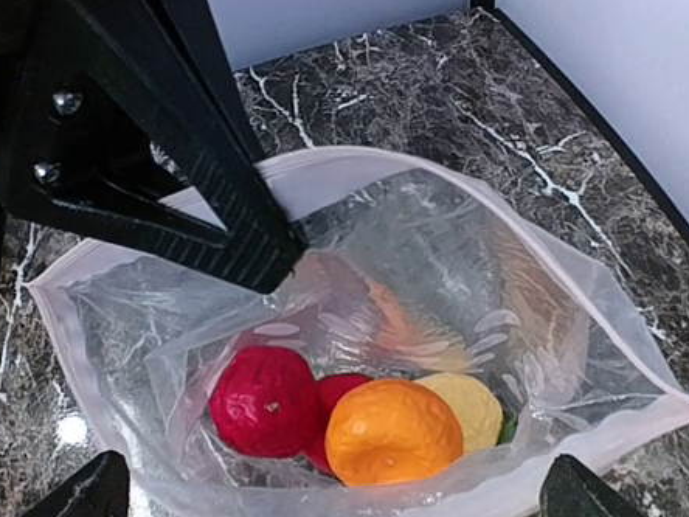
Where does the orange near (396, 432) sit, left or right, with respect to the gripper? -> Right for the orange near (396, 432).
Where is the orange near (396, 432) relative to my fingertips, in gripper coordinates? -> You'd move 32 millimetres right, 130 millimetres down and 131 millimetres forward.
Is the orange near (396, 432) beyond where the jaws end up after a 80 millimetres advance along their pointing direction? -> yes
